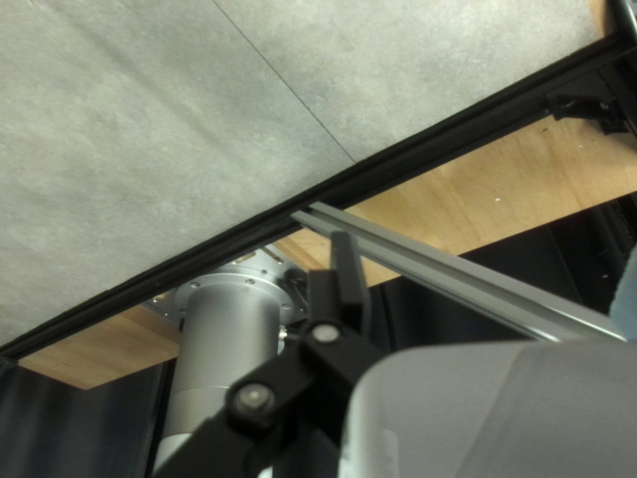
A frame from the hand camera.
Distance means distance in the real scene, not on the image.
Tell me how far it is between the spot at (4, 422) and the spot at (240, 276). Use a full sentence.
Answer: From the spot at (4, 422) to the spot at (240, 276) it is 440 mm.
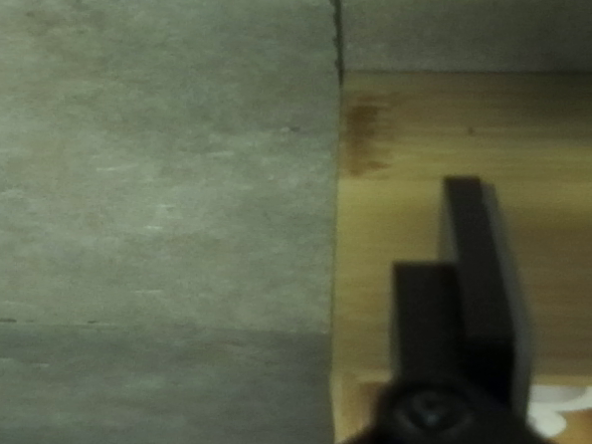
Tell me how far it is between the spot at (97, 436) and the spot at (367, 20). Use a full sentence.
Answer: From the spot at (97, 436) to the spot at (367, 20) it is 387 mm.
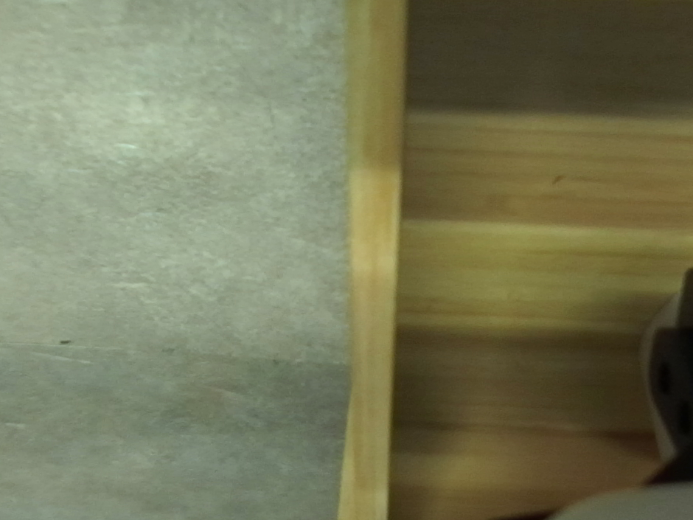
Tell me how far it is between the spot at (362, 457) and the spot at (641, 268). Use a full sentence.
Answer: From the spot at (362, 457) to the spot at (641, 268) it is 91 mm.
